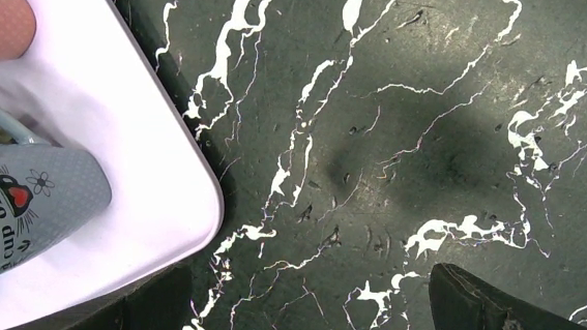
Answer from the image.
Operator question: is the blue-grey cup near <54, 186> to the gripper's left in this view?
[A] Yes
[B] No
[A] Yes
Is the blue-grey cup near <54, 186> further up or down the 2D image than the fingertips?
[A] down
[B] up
[B] up
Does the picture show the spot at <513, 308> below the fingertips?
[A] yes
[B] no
[A] yes
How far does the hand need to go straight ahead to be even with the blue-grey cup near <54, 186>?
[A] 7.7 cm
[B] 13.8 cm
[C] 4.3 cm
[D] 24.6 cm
[A] 7.7 cm
